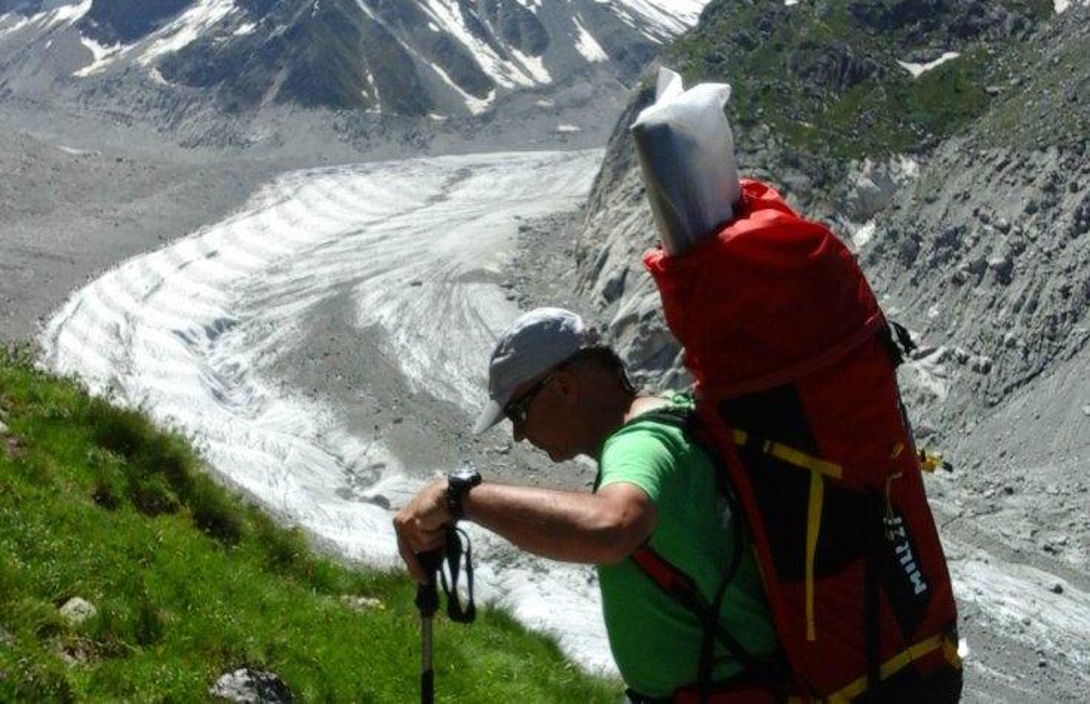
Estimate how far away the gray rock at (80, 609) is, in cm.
599.2
